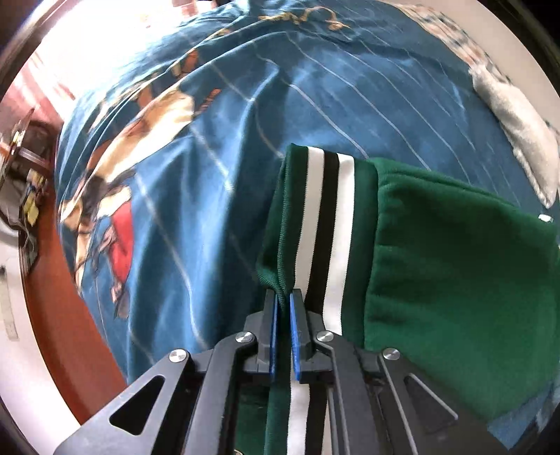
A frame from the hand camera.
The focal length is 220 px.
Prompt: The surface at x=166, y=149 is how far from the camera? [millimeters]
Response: about 158 mm

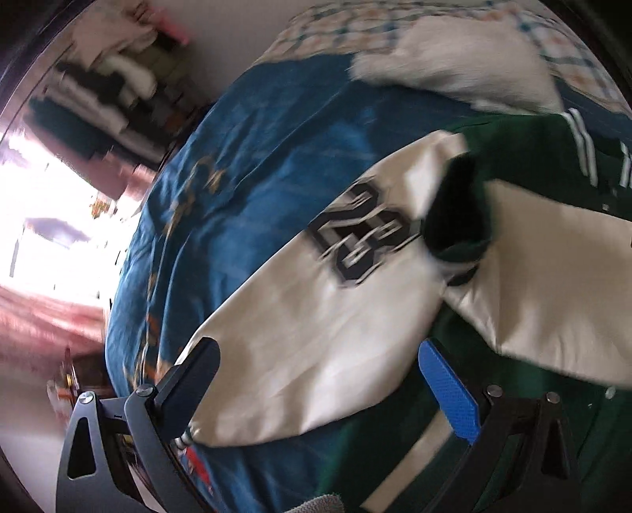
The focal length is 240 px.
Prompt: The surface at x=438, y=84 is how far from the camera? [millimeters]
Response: about 235 mm

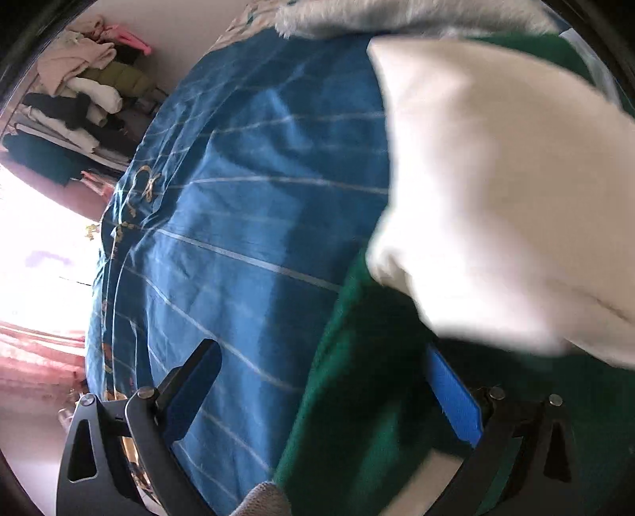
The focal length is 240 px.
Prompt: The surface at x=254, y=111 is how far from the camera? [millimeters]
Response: about 207 mm

